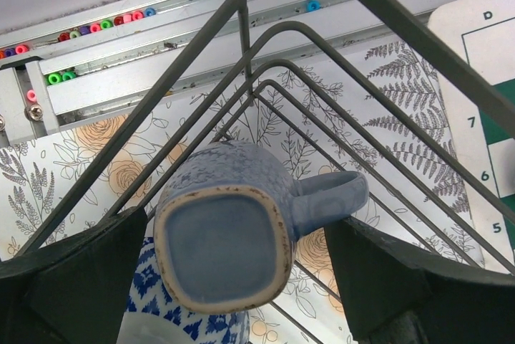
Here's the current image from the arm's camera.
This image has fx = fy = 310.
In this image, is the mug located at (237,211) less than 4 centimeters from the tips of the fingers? No.
